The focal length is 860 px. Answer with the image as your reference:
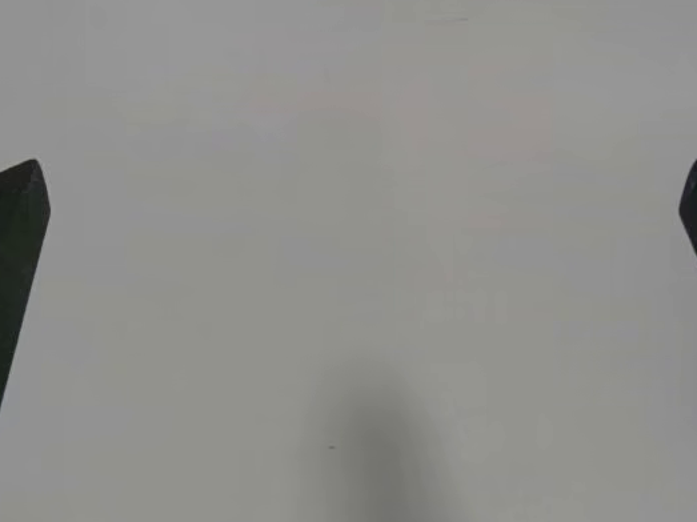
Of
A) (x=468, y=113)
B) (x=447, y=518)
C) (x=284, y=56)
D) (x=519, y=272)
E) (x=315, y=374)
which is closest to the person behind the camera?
(x=447, y=518)

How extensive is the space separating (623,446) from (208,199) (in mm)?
129

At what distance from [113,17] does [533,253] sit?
0.183 m

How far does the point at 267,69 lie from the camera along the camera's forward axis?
292mm

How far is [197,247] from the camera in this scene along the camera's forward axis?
0.778 feet

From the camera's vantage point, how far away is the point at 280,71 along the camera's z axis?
0.291 m

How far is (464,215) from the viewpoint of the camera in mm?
246

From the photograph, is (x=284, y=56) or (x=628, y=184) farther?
(x=284, y=56)

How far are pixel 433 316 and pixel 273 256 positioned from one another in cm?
4.7

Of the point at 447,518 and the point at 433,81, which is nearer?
the point at 447,518

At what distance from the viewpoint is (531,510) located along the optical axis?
0.615 feet

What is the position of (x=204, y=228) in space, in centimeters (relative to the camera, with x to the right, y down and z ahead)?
(-4.1, -0.9, 24.2)

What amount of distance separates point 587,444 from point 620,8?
0.183 metres

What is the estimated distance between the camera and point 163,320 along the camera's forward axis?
0.221m

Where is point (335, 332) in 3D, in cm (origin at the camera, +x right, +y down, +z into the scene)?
(-0.4, 1.8, 21.8)

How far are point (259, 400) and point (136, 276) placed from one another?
53 mm

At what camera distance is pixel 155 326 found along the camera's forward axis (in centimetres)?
21.9

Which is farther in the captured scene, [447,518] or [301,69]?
[301,69]

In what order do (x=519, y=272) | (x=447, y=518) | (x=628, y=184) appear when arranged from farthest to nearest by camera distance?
(x=628, y=184) > (x=519, y=272) > (x=447, y=518)

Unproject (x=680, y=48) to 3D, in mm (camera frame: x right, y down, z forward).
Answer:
(114, -73, 298)

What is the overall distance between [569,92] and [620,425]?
0.124 m

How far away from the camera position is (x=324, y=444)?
0.197 m

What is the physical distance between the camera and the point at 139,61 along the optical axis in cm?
29.5
